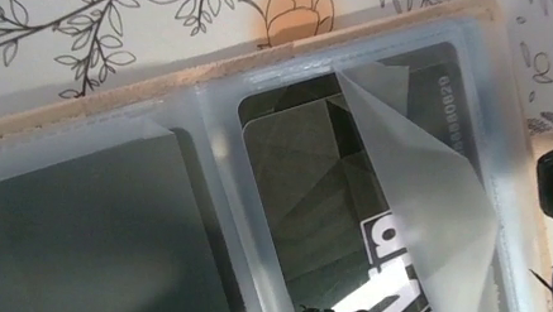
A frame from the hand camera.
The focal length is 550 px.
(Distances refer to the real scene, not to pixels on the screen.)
The estimated distance from pixel (36,233) to pixel (98,246) is 0.010 meters.
Relative to the camera, pixel (98,246) sits at a depth of 0.102 meters.
Pixel (167,126) has a depth from the camera of 0.105 meters.
Pixel (273,32) sits 0.118 meters from the camera.
Of pixel (513,225) and pixel (28,278), the one in front from the camera's view is pixel (28,278).
From the viewpoint of this photo, pixel (132,4) is 0.108 meters away.
Between pixel (28,278) and pixel (167,126), the distance is 0.035 meters.
In camera coordinates, pixel (36,233) has a depth of 0.098 meters.
